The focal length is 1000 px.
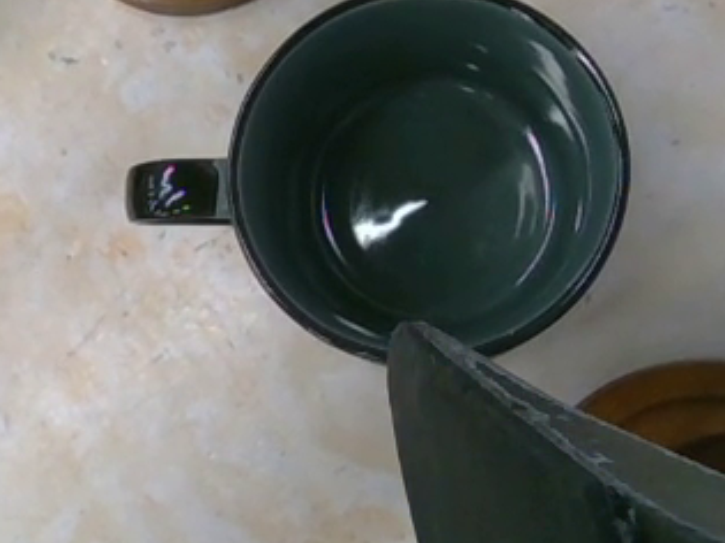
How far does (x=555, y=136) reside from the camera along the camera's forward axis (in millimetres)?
295

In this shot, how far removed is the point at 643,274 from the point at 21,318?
8.15 inches

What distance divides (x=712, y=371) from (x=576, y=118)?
0.102 meters

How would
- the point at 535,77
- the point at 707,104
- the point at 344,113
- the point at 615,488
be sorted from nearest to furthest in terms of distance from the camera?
1. the point at 615,488
2. the point at 535,77
3. the point at 344,113
4. the point at 707,104

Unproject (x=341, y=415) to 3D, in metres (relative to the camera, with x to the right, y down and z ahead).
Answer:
(-0.009, 0.047, 0.337)

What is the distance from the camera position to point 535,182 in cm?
31.4

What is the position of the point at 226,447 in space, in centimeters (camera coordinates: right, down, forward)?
(-4.7, 5.9, 34.0)

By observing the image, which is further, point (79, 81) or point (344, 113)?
point (79, 81)

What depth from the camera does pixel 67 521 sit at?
0.345m

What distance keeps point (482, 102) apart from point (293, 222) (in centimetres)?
7.0

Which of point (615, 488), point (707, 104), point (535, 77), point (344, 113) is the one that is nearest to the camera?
point (615, 488)

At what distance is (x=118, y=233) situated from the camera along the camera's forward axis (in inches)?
13.55

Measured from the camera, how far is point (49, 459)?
34.6 centimetres

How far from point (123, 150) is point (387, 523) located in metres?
0.154

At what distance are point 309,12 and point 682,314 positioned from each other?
150 millimetres

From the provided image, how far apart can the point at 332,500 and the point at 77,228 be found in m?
0.128

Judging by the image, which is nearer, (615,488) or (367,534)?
(615,488)

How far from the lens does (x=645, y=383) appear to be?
322mm

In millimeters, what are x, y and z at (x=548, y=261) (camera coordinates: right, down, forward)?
(52, -4, 310)

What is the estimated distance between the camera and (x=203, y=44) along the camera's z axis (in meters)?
0.342

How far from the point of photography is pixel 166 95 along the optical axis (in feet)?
1.125

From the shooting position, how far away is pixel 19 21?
349 mm

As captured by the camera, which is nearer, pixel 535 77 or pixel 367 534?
pixel 535 77
